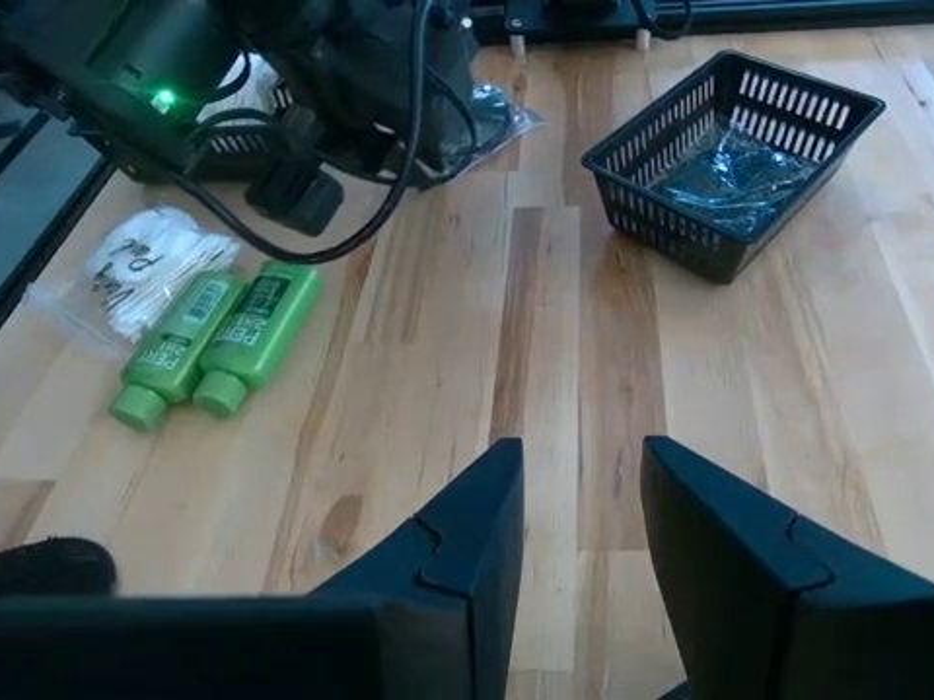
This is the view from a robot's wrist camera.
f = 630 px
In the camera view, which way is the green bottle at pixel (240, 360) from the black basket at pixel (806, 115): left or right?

left

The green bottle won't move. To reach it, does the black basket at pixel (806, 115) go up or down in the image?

down

